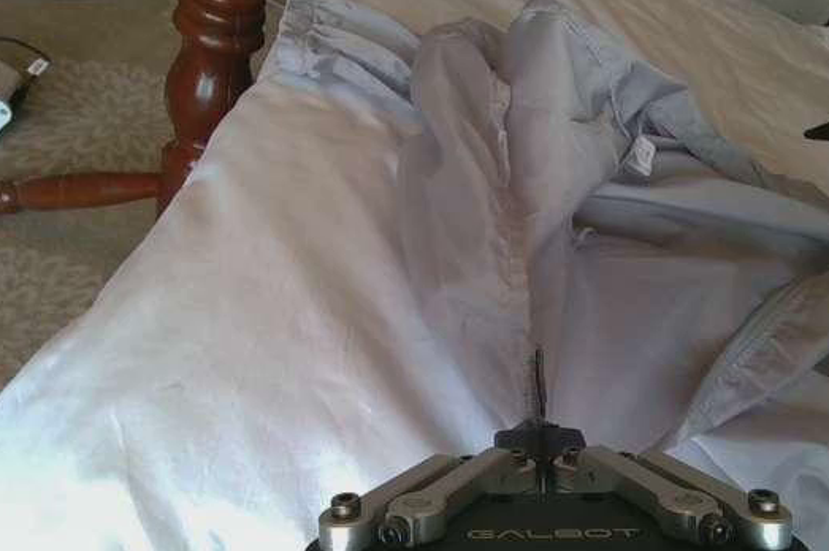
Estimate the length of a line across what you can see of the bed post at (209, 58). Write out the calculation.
Physical size ≈ 8.3 cm
Edges: (179, 54), (249, 64)
Size in the image = √((249 - 179)² + (64 - 54)²) = 71 px
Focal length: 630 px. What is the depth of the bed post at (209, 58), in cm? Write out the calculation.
Distance = focal length × physical size / size in the image = 630 × 8.3 / 71 = 73.6 cm
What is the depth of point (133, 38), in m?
1.46
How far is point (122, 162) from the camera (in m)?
1.16
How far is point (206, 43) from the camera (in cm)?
74.8
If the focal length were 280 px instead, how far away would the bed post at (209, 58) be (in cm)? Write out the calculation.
Distance = focal length × physical size / size in the image = 280 × 8.3 / 71 = 32.7 cm
